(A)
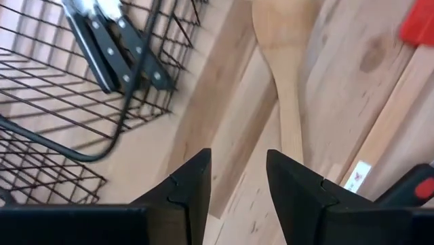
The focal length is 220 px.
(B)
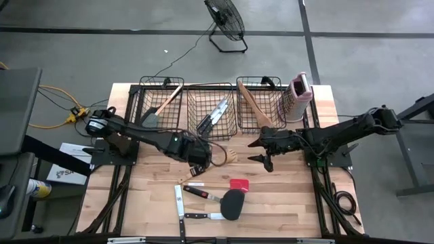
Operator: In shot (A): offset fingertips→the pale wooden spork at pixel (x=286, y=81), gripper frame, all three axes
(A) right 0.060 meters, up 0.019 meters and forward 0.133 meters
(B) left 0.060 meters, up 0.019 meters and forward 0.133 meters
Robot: A
